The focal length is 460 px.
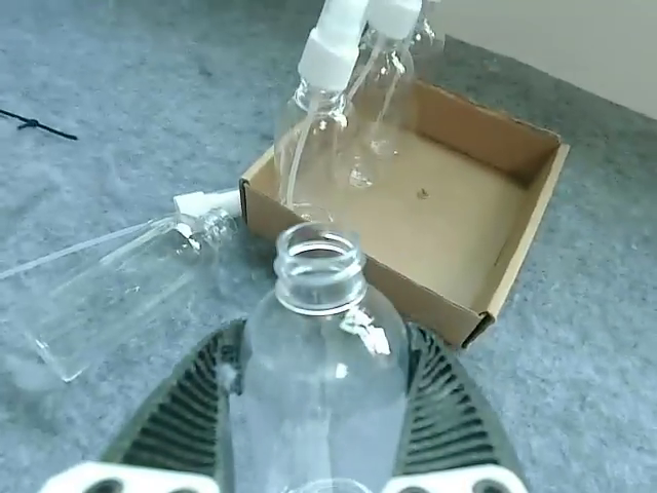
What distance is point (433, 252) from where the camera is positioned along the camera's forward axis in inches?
11.38

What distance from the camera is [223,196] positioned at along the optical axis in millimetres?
278

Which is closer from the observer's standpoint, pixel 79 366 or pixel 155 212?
pixel 79 366

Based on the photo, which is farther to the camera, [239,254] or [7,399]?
[239,254]

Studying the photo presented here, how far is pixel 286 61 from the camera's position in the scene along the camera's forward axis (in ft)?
1.286

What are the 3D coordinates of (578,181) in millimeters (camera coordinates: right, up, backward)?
(178, 49, -348)

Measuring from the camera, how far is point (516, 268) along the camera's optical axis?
238mm

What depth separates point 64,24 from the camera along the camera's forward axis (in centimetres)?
38.5

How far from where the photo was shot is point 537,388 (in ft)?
0.806

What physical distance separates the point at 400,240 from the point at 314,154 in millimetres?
92

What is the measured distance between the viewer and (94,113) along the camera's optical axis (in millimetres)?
327

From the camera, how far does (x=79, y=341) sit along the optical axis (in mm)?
232

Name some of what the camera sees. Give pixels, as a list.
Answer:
- clear open bottle (318, 401)

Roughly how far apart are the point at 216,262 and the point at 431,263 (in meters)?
0.129

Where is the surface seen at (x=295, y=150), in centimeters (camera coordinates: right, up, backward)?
(-2.2, 4.7, -22.6)

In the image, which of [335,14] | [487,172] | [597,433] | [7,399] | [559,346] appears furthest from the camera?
[487,172]

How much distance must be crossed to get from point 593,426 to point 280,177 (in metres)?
0.206

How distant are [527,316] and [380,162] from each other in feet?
0.466
